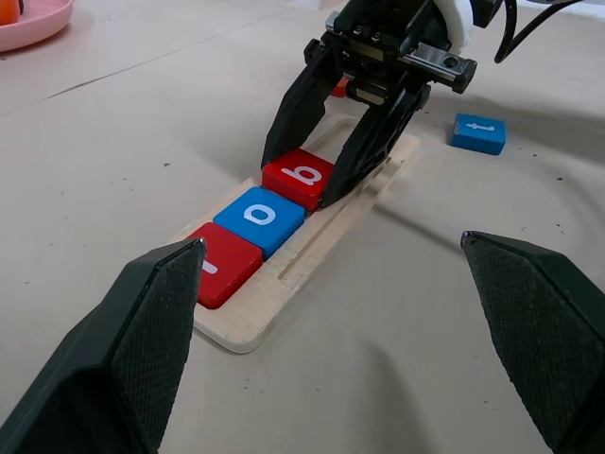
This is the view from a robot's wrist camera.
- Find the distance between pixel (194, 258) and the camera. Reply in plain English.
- Approximately 9.5 centimeters.
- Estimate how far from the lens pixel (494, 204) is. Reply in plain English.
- It's about 20.7 centimeters away.
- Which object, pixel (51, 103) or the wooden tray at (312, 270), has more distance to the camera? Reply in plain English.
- Pixel (51, 103) lies farther out.
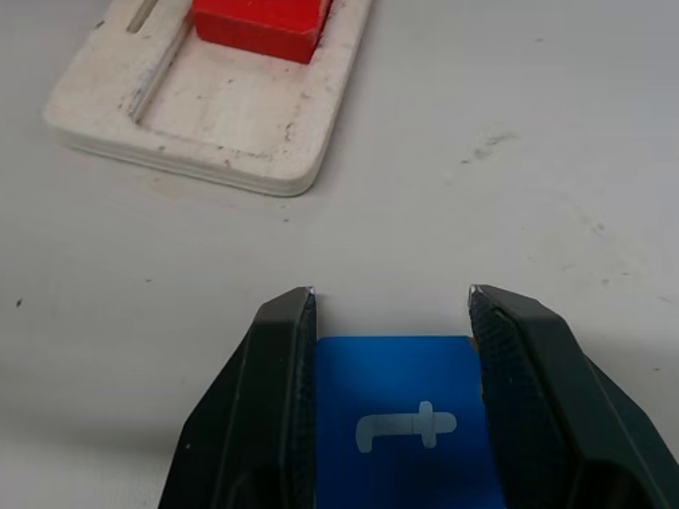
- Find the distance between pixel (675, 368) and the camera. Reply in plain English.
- Approximately 10.7 centimeters.
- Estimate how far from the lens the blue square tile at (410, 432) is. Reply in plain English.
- It's about 8.9 centimeters away.
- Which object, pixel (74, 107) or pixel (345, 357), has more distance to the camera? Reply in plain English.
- Pixel (74, 107) lies farther out.
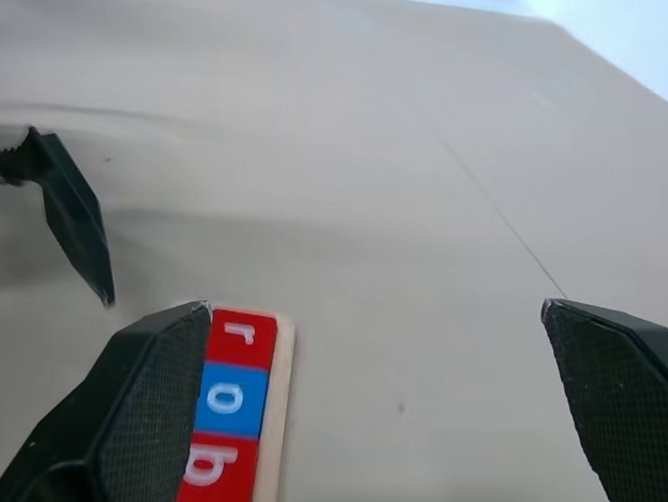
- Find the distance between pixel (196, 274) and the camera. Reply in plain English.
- Approximately 25.0 centimeters.
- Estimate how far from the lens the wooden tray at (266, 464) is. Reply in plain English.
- It's about 18.0 centimeters away.
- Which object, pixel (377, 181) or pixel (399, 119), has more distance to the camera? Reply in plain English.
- Pixel (399, 119) lies farther out.
